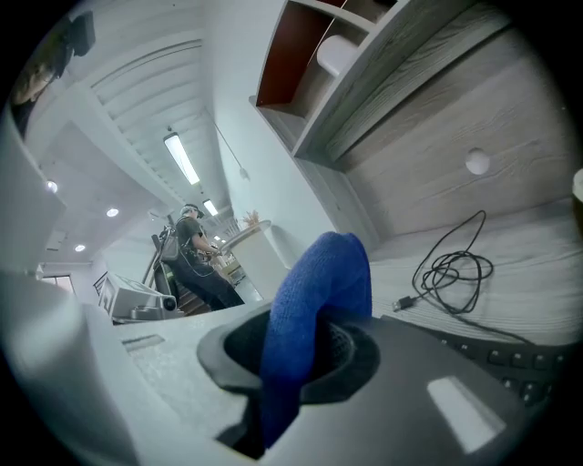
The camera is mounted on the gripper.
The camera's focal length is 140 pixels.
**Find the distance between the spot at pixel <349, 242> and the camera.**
9.8cm

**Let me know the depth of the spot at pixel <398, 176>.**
26.4cm

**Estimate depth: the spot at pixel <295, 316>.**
6.5cm

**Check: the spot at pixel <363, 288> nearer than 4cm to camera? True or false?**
false

